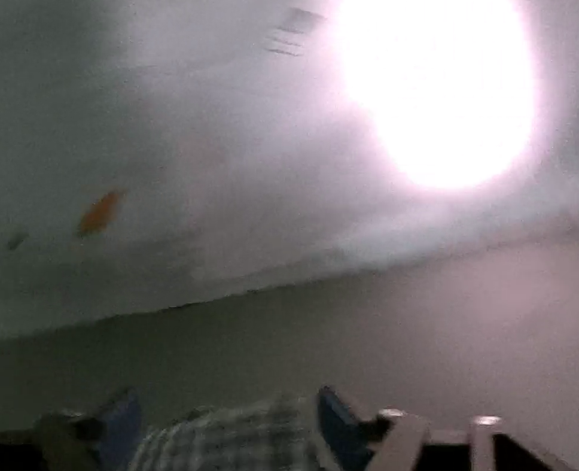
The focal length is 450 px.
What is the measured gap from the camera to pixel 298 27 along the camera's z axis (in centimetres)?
40.2

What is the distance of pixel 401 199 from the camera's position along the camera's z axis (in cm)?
49.8

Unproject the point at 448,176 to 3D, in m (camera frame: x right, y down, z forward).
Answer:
(0.185, -0.070, 0.489)

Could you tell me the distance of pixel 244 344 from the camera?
462mm

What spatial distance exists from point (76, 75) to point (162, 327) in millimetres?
314

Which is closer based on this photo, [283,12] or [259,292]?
[283,12]

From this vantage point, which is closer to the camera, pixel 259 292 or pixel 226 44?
pixel 226 44

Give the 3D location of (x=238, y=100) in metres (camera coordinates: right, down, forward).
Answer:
(-0.049, -0.137, 0.432)

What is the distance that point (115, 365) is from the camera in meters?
0.47

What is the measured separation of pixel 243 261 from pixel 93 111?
0.794ft

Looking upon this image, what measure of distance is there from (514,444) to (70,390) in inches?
19.22

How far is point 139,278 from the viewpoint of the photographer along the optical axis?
1.689 feet

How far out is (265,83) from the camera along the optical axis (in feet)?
1.40

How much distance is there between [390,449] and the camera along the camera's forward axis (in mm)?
76

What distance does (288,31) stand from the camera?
40.3 cm

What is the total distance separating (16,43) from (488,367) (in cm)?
56.5

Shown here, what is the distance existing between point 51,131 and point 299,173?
0.902ft

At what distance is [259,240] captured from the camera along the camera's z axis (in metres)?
0.51

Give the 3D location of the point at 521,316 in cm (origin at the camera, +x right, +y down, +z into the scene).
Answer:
(23.7, 7.4, 40.0)

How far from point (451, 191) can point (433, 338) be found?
0.598 feet
